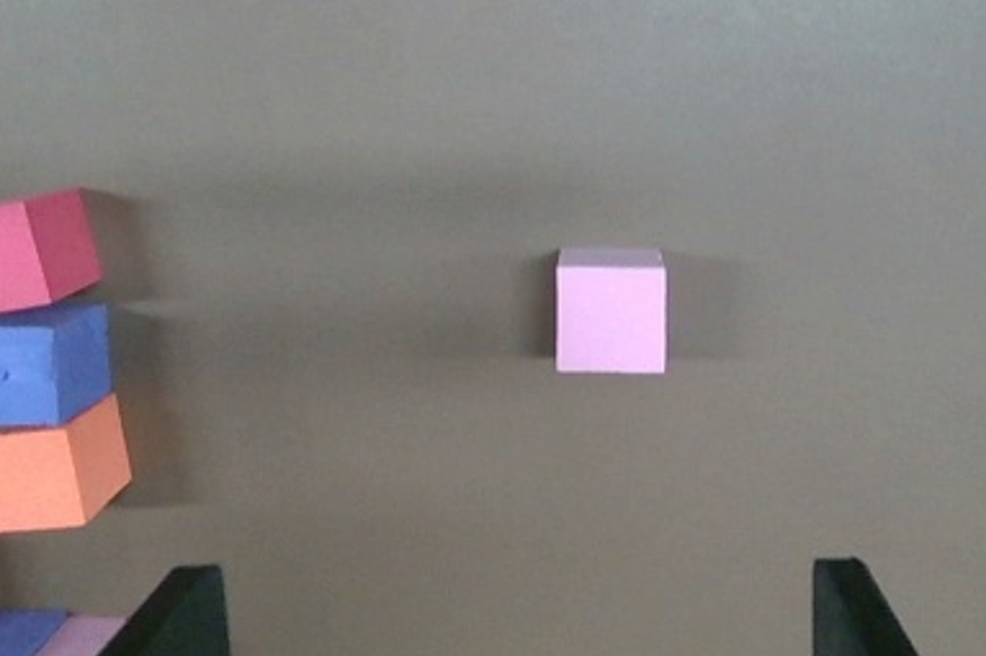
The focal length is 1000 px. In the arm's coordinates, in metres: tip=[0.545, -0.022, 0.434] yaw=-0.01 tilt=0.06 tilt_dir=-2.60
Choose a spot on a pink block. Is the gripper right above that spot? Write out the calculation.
Pink block: pixel (613, 289)
Where the gripper would land: (598, 207)
Offset right in the picture ≈ 0.009 m
Offset up in the picture ≈ -0.036 m
Picture right, in the arm's axes = (cos(yaw), sin(yaw)) = (cos(-0.01), sin(-0.01)) = (1.000, -0.010)
Picture up, in the arm's axes = (-sin(yaw), cos(yaw)) = (0.010, 1.000)
Move = offset right * picture right + offset up * picture up = 0.009 * (1.000, -0.010) + (-0.036) * (0.010, 1.000) = (0.009, -0.036) m
Goal = tip + move = (0.545, -0.022) + (0.009, -0.036) = (0.554, -0.058) m
Distance to move = sqrt(0.009^2 + (-0.036)^2) = 0.037 m
Lined up (within 0.02 m)? 0.037 >= 0.02, so no
